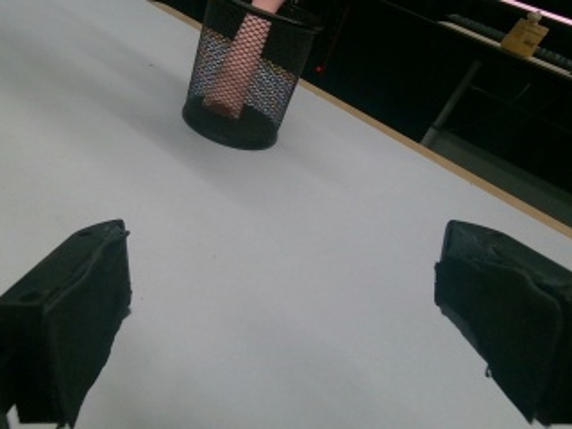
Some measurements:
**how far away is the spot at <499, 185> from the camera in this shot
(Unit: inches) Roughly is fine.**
I'd estimate 64 in.

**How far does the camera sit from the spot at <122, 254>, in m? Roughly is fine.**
I'd estimate 0.09 m.

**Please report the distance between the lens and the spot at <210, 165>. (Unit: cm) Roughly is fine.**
Depth: 27 cm.

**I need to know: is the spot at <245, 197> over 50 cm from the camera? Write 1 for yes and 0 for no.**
0

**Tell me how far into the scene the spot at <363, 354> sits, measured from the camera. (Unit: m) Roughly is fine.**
The depth is 0.18 m.

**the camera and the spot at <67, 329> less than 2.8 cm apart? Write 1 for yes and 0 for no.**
0

